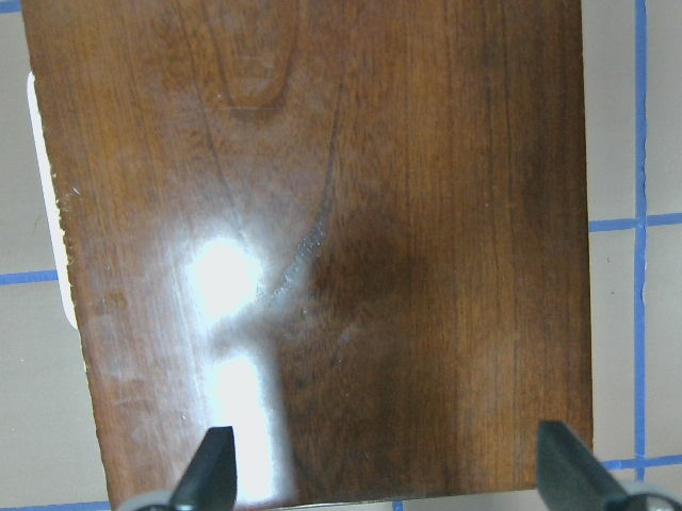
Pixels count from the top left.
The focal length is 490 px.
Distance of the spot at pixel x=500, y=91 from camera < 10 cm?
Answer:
no
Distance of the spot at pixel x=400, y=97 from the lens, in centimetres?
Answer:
24 cm
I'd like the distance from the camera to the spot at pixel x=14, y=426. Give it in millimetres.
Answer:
489 mm
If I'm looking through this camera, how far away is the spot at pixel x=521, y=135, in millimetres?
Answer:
238 mm
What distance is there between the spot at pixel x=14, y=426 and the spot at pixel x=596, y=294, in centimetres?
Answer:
58 cm
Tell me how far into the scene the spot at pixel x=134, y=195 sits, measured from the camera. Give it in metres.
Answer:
0.24 m
